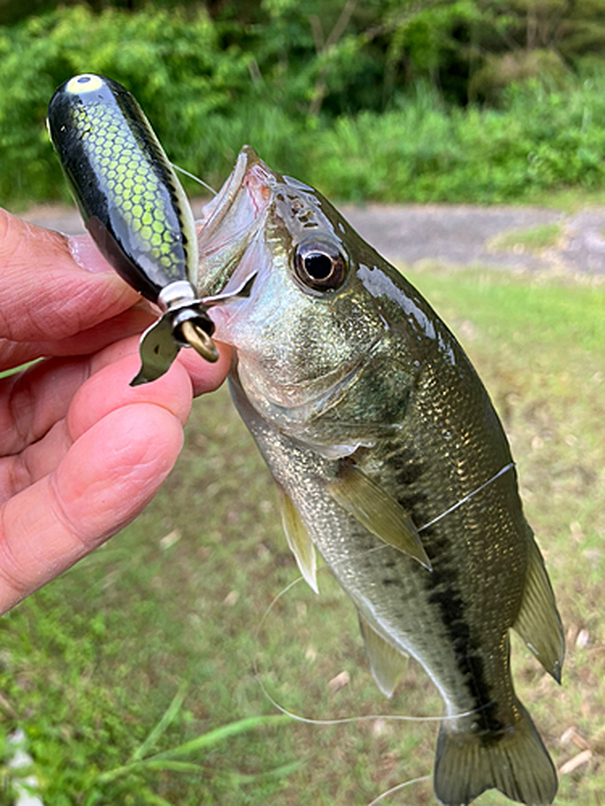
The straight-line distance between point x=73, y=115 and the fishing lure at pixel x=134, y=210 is 2.6 cm.
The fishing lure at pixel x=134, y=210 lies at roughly 15.7 cm from the camera.
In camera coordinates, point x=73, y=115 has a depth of 16.5 cm.
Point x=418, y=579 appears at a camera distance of 22.4 cm.
